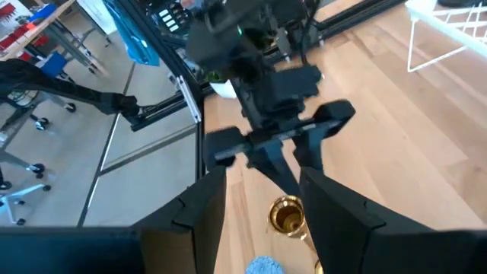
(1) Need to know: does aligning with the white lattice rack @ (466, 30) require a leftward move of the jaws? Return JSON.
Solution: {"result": false}
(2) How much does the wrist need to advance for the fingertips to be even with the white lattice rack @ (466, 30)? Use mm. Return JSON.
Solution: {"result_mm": 295}
